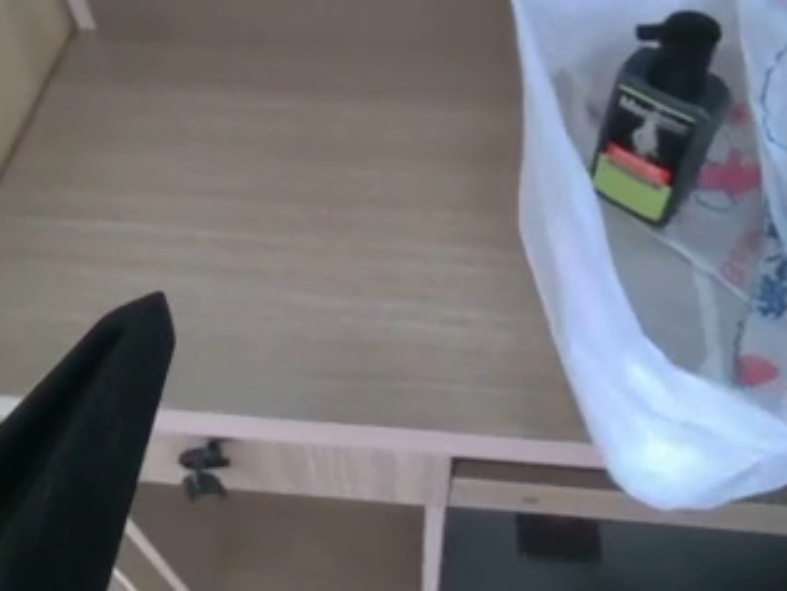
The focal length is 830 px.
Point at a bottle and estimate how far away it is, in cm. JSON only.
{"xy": [669, 95], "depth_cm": 44.5}
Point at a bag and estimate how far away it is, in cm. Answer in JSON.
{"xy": [669, 301], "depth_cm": 48.4}
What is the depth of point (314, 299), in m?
0.484
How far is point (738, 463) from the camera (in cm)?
37.9
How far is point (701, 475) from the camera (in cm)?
38.4
